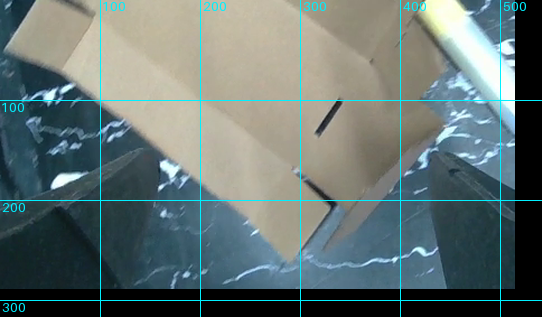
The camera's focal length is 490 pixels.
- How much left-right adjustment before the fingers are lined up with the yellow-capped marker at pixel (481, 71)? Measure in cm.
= 10.7 right
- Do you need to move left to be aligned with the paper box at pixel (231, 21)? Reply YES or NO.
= YES
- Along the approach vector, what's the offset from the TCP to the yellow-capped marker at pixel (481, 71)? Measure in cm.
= 11.3
